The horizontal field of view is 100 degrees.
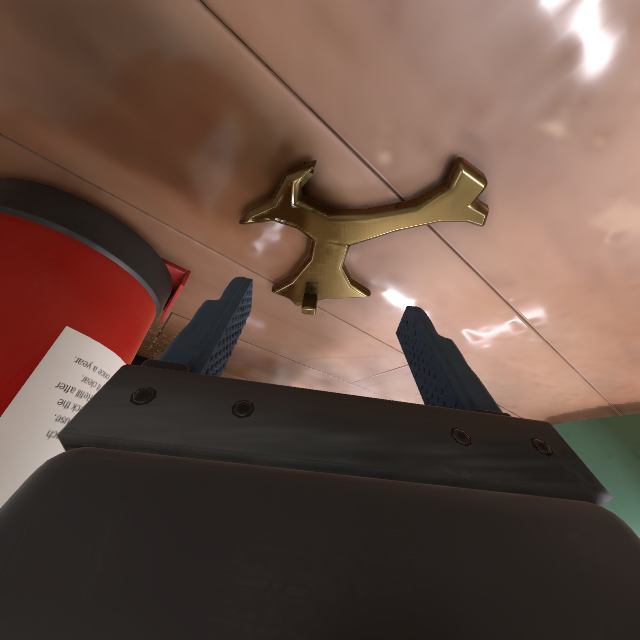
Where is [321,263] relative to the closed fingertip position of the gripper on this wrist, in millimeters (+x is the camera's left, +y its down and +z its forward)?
(4, -40, 72)

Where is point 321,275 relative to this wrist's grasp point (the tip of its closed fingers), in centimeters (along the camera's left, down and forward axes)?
(0.3, -3.2, 8.5)

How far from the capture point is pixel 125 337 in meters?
0.214

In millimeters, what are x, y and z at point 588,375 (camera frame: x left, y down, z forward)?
(-382, 79, 379)

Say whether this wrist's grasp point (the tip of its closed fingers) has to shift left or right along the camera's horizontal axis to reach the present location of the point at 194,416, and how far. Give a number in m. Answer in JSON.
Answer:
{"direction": "left", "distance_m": 0.030}

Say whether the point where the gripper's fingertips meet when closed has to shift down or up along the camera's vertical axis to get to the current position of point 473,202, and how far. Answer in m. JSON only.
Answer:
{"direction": "up", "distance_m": 0.068}

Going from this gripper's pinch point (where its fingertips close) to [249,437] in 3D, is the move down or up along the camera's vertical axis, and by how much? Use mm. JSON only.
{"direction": "down", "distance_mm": 30}

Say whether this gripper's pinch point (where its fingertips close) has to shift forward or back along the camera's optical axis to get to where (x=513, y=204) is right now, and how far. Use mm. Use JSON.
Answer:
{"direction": "forward", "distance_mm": 29}

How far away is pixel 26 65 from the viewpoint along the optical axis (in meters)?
0.141

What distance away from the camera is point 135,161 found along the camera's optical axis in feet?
0.587

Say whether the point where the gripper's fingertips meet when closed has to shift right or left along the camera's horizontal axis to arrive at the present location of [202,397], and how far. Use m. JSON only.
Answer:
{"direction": "left", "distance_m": 0.031}

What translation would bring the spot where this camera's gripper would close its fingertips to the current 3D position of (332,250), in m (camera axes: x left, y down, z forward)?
(-0.005, -0.048, 0.060)

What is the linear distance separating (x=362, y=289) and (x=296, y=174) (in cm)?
12.1

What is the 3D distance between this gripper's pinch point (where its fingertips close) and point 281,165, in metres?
0.100

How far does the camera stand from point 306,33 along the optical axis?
4.83 inches

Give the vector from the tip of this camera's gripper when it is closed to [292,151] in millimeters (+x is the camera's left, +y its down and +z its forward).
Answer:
(22, -97, 13)

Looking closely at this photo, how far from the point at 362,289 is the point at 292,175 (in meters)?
0.121

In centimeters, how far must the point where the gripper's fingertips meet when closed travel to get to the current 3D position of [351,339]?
20.6

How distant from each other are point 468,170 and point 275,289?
17.7 centimetres

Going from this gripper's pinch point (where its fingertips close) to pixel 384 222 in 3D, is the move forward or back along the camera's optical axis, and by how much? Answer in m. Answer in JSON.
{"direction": "forward", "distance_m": 0.034}
